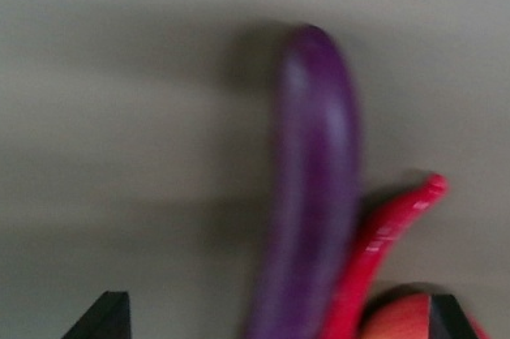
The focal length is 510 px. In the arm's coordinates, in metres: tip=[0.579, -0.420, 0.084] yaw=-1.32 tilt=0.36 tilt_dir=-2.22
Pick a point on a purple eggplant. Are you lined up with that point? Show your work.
Purple eggplant: at (316, 111)
Spot straight below the gripper: (249, 177)
Offset right in the picture ≈ 0.025 m
Offset up in the picture ≈ 0.045 m
Picture right, in the arm's axes = (cos(yaw), sin(yaw)) = (cos(-1.32), sin(-1.32)) = (0.248, -0.969)
Picture up, in the arm's axes = (-sin(yaw), cos(yaw)) = (0.969, 0.248)
Move = offset right * picture right + offset up * picture up = 0.025 * (0.248, -0.969) + 0.045 * (0.969, 0.248) = (0.050, -0.013) m
New position = tip + move = (0.579, -0.420) + (0.050, -0.013) = (0.629, -0.433) m
Distance to move = sqrt(0.050^2 + (-0.013)^2) = 0.052 m
Lined up (within 0.02 m)? 0.052 >= 0.02, so no
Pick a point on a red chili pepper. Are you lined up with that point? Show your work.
Red chili pepper: at (394, 218)
Spot straight below the gripper: (249, 177)
Offset right in the picture ≈ 0.069 m
Offset up in the picture ≈ -0.023 m
Picture right, in the arm's axes = (cos(yaw), sin(yaw)) = (cos(-1.32), sin(-1.32)) = (0.248, -0.969)
Picture up, in the arm's axes = (-sin(yaw), cos(yaw)) = (0.969, 0.248)
Move = offset right * picture right + offset up * picture up = 0.069 * (0.248, -0.969) + (-0.023) * (0.969, 0.248) = (-0.005, -0.073) m
New position = tip + move = (0.579, -0.420) + (-0.005, -0.073) = (0.574, -0.493) m
Distance to move = sqrt((-0.005)^2 + (-0.073)^2) = 0.073 m
Lined up (within 0.02 m)? 0.073 >= 0.02, so no
